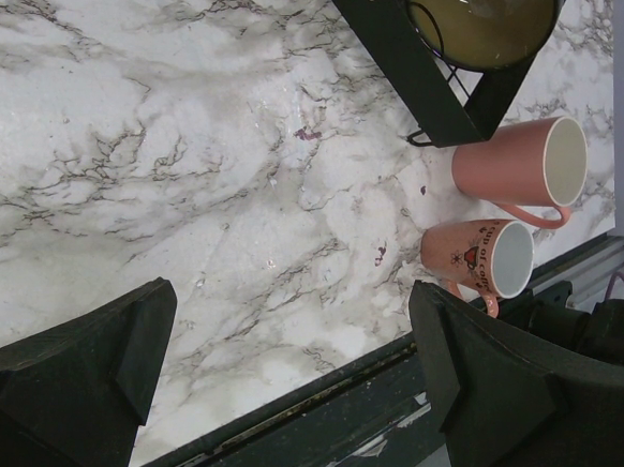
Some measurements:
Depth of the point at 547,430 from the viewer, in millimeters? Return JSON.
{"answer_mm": 68}

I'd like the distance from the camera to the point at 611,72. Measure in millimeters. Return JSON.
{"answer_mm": 643}

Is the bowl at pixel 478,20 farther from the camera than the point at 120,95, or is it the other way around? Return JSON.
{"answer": "bowl at pixel 478,20"}

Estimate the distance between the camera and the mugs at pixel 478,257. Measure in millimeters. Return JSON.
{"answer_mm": 361}

